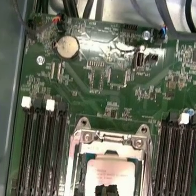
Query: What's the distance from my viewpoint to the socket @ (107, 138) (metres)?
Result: The socket @ (107, 138) sits about 0.186 metres away.
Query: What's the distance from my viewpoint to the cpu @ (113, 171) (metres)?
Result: The cpu @ (113, 171) sits about 0.181 metres away.
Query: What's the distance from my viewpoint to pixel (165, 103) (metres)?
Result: Pixel (165, 103) sits about 0.197 metres away.
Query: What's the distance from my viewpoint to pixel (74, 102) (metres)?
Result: Pixel (74, 102) sits about 0.193 metres away.
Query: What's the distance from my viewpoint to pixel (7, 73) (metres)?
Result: Pixel (7, 73) sits about 0.170 metres away.
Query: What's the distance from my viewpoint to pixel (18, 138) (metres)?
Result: Pixel (18, 138) sits about 0.186 metres away.
